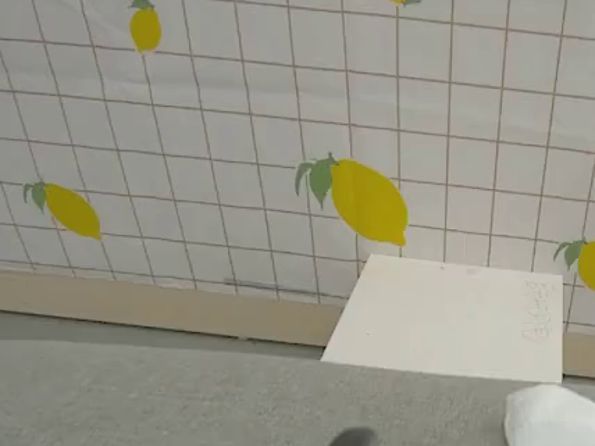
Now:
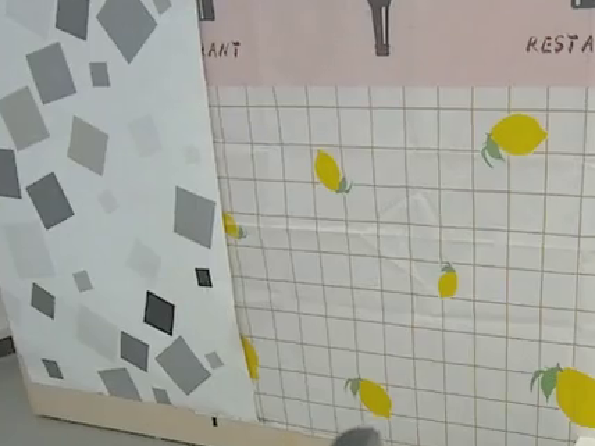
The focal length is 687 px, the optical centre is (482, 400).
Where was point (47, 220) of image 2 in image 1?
out of view
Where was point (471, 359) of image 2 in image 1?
[205, 149]
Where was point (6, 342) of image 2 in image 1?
out of view
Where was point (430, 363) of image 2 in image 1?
[144, 157]
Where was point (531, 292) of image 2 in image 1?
[278, 42]
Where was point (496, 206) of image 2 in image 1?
out of view
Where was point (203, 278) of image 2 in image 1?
out of view
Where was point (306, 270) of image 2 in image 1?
out of view
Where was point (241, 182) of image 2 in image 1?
out of view
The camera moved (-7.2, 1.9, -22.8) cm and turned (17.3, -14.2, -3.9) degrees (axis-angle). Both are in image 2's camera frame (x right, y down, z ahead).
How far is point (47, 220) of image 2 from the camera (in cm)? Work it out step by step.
Same point in image 1: out of view, so can't triangulate
Depth by eye: about 118.4 cm
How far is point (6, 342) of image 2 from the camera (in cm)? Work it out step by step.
Same point in image 1: out of view, so can't triangulate
Depth by eye: about 174.6 cm
